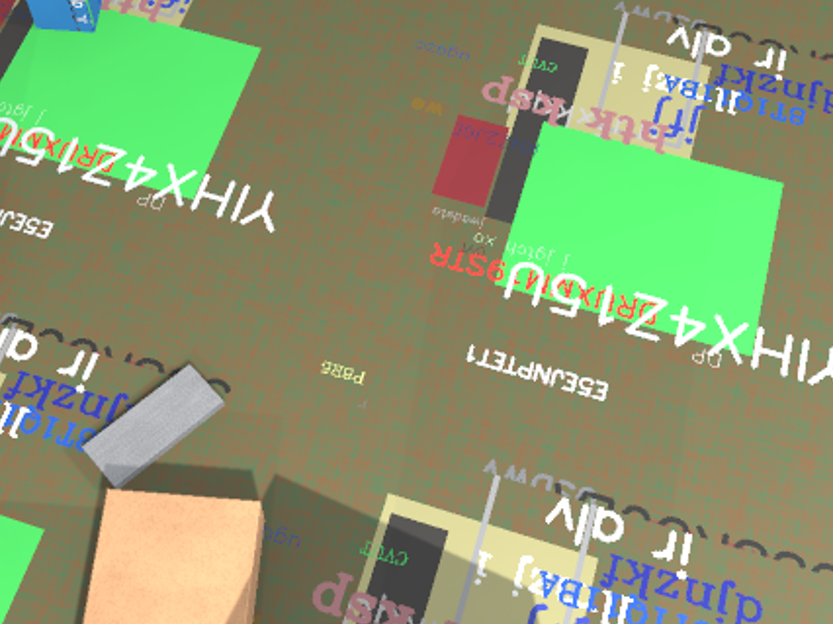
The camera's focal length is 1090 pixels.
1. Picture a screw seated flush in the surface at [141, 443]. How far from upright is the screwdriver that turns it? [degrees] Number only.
0
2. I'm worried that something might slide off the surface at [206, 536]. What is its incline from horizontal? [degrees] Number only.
0
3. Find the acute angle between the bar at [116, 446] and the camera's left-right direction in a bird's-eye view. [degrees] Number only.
43
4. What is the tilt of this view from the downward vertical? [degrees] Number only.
27
